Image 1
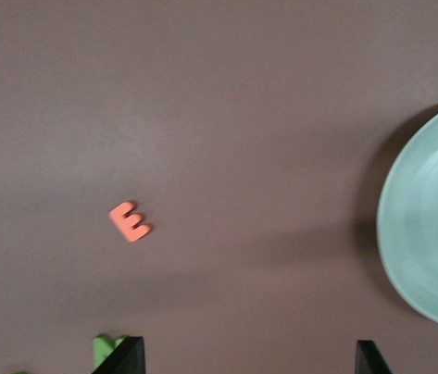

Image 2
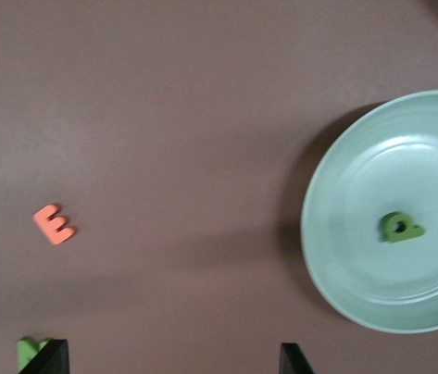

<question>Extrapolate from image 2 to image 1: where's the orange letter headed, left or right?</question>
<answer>right</answer>
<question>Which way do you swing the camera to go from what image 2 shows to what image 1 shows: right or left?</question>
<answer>left</answer>
